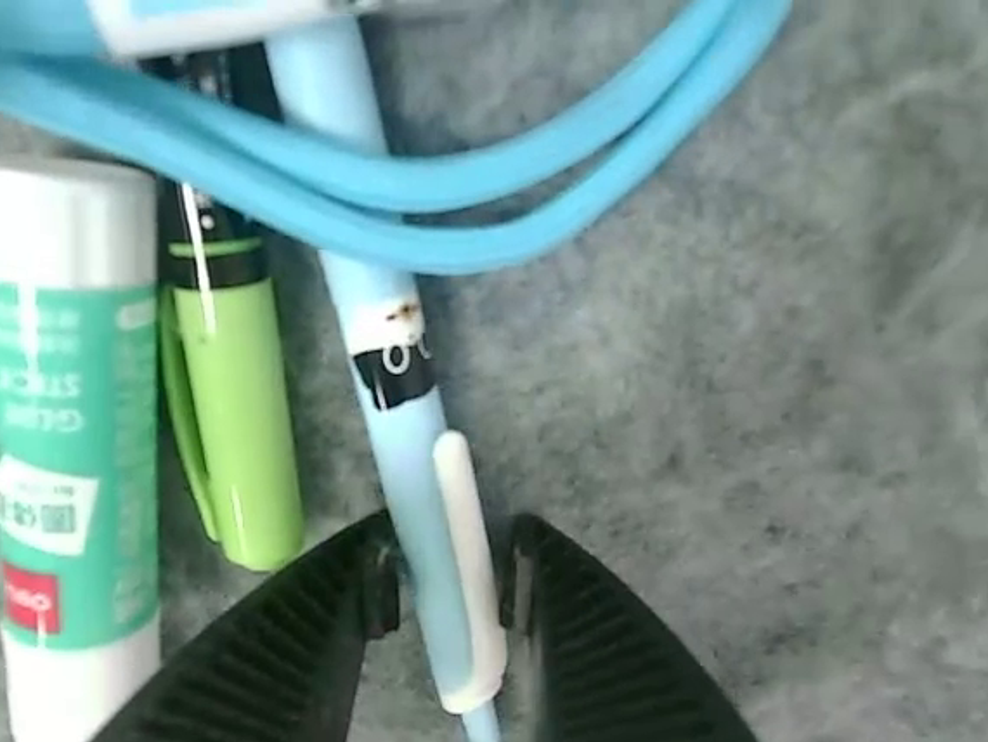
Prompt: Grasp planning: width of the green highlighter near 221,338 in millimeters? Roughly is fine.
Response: Roughly 16 mm.

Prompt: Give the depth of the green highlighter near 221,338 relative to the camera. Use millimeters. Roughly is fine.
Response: Roughly 99 mm.

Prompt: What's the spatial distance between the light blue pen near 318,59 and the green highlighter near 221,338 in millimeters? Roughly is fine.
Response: Roughly 35 mm.

